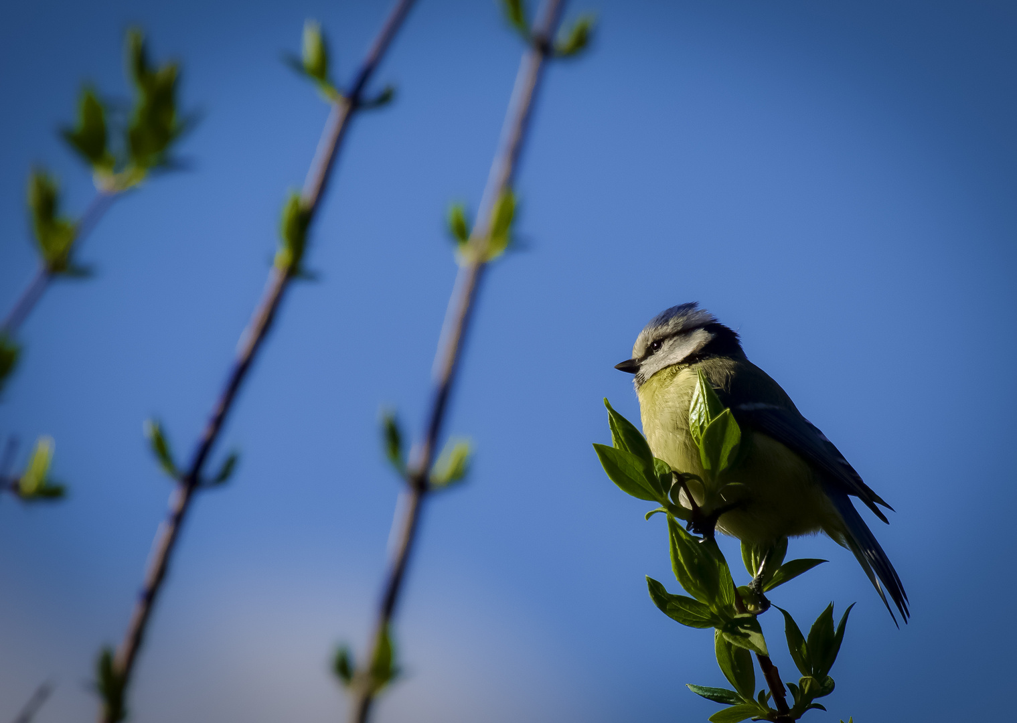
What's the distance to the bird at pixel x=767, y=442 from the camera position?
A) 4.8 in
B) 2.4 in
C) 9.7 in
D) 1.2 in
C)
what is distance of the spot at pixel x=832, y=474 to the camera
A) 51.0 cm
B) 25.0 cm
B)
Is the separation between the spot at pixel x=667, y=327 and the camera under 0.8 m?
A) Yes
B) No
A)
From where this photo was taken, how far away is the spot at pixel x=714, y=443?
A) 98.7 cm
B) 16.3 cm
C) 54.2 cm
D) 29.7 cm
B)
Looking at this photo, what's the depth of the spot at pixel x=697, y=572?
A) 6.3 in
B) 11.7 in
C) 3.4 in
A)
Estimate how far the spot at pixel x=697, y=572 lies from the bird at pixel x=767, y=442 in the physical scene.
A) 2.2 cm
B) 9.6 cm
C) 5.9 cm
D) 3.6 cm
B)
